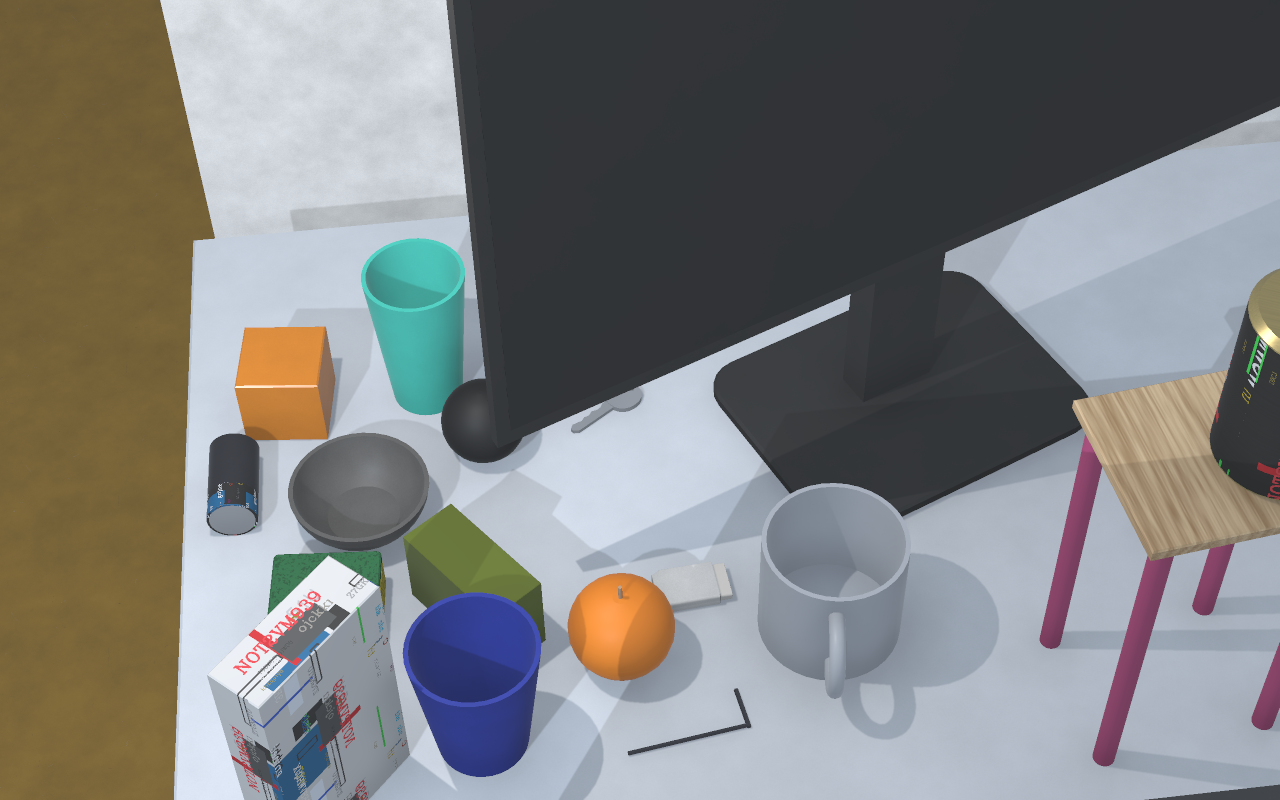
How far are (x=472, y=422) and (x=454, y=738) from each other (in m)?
0.242

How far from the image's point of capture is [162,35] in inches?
124.78

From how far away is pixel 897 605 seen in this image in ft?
4.133

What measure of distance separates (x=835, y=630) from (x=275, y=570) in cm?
35.5

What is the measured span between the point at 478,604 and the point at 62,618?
1369 millimetres

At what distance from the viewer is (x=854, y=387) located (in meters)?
1.426

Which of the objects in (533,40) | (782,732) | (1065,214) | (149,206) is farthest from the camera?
(149,206)

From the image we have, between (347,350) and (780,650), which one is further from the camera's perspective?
(347,350)

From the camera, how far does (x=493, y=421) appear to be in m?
1.218

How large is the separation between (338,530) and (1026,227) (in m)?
0.561

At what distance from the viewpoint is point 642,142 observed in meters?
1.120

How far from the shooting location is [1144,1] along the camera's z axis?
4.157 ft

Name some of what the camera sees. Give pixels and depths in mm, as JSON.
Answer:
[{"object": "cup", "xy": [475, 668], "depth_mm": 1256}, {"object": "box", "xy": [314, 694], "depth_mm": 1118}]

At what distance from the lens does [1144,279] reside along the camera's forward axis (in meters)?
1.511

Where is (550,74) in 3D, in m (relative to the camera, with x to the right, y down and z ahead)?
(-0.045, -0.164, 1.051)

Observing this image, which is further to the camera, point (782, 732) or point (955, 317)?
point (955, 317)

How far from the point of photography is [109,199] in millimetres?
2928

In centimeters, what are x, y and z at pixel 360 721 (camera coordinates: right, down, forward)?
(-15.8, 18.2, 117.8)
